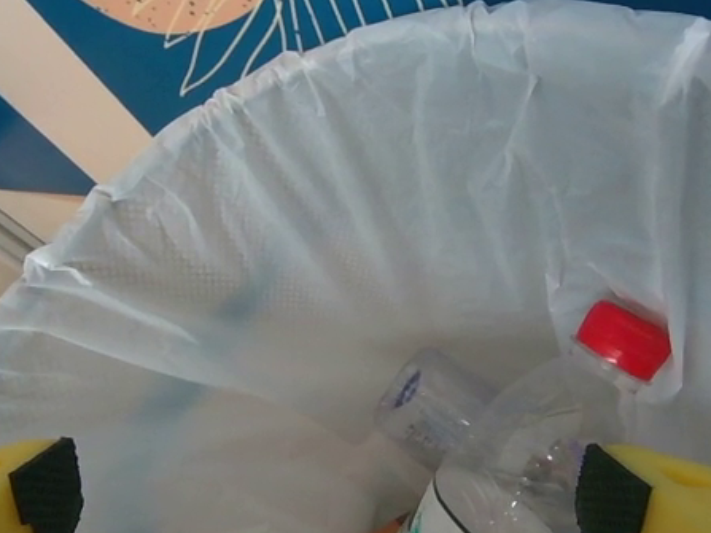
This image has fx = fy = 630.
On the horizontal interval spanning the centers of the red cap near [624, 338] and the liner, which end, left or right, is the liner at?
left
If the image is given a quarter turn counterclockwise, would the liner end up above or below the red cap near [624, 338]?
below
